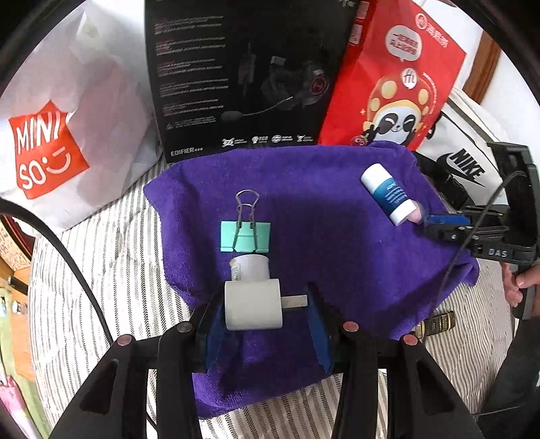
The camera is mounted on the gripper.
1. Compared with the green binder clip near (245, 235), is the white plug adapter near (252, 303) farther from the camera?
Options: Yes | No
No
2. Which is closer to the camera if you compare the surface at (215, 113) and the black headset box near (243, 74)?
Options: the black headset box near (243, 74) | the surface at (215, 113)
the black headset box near (243, 74)
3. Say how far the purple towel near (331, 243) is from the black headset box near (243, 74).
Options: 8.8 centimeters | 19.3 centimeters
19.3 centimeters
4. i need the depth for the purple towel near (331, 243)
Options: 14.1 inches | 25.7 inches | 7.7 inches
7.7 inches
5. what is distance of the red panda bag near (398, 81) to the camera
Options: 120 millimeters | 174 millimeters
174 millimeters
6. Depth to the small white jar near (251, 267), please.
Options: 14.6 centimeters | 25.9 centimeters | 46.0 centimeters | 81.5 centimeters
14.6 centimeters
